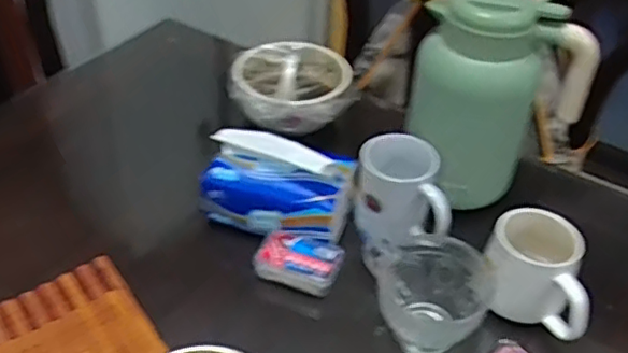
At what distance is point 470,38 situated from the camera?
0.70 meters

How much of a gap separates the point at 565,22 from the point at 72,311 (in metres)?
0.59

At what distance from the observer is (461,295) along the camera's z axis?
0.68 m

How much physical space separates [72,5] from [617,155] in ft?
5.49

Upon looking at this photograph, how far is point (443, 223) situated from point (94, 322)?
14.95 inches

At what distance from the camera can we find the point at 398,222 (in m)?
0.75

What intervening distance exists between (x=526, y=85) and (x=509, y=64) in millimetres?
48

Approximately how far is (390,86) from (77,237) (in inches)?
27.00

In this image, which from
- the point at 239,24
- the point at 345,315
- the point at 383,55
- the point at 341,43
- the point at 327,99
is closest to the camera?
the point at 345,315

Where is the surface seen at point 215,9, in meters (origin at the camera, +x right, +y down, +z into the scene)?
(-0.292, -0.496, 1.972)

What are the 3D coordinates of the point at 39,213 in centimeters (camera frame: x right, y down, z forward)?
(-50.7, 6.8, 122.5)

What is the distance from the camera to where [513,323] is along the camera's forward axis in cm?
69.2

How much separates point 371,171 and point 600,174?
1.76 m

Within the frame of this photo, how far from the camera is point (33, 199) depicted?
1221 millimetres

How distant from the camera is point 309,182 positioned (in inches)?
28.51

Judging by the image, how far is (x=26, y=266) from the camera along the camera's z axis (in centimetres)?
121.1

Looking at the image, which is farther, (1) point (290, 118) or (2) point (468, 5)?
(1) point (290, 118)

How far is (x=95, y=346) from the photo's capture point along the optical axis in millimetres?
644

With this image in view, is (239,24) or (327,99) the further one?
(239,24)

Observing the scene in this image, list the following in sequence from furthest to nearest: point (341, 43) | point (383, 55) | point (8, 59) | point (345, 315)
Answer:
point (341, 43), point (383, 55), point (8, 59), point (345, 315)

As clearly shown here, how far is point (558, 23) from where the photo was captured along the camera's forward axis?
705 millimetres

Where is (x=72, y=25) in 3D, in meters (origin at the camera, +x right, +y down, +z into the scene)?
(-0.582, -0.364, 1.601)

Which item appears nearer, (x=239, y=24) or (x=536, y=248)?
(x=536, y=248)
